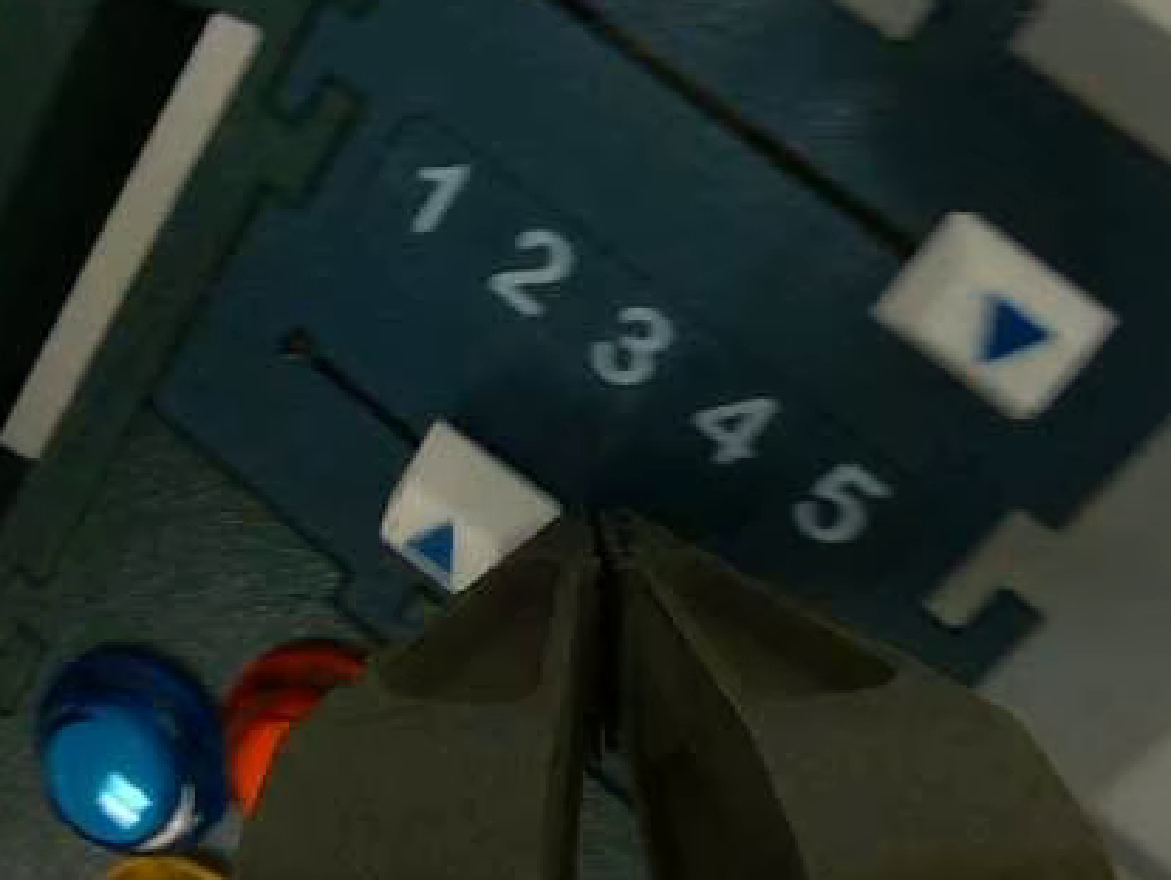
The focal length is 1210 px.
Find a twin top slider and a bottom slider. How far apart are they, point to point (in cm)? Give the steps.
Twin top slider: pixel (997, 318), depth ≈ 11.5 cm
Bottom slider: pixel (465, 513), depth ≈ 14.7 cm
Difference in the image plane ≈ 5.8 cm
Depth difference = 14.7 - 11.5 = 3.2 cm
Distance = sqrt(difference in the image plane^2 + depth difference^2) = sqrt(5.8^2 + 3.2^2) = 6.6 cm
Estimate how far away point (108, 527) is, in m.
0.173
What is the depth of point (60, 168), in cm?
17.3
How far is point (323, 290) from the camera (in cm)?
15.4
